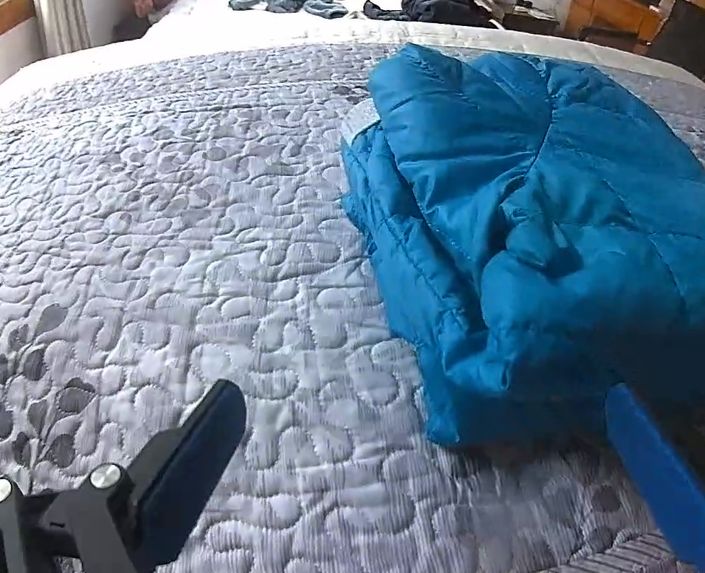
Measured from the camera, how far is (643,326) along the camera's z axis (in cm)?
12.4

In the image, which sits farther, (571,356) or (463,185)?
(463,185)

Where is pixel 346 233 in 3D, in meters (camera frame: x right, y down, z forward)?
(-0.005, -0.040, 0.334)

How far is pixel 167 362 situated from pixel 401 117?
0.651ft

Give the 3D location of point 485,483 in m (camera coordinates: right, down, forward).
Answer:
(0.066, 0.105, 0.209)

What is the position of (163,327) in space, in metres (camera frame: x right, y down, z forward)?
(-0.126, 0.028, 0.274)

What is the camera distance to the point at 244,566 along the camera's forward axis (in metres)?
0.18

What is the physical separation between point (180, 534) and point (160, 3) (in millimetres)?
3290

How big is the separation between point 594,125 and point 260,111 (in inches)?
14.41

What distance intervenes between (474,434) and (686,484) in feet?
0.46

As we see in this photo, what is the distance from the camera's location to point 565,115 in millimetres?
228

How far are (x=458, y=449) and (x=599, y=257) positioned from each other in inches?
5.25

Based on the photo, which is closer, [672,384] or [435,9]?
[672,384]

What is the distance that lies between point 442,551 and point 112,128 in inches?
21.11

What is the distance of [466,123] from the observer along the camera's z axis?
0.662 ft

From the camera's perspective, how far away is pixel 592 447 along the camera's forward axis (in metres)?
0.22

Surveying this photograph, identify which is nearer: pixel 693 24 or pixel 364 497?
pixel 364 497

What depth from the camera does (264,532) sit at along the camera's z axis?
19.3cm

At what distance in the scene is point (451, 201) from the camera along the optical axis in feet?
0.61

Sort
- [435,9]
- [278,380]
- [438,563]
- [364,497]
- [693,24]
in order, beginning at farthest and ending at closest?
[693,24]
[435,9]
[278,380]
[364,497]
[438,563]

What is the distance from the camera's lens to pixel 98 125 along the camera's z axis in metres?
0.47

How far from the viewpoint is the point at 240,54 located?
0.61 metres

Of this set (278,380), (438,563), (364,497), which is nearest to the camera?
(438,563)
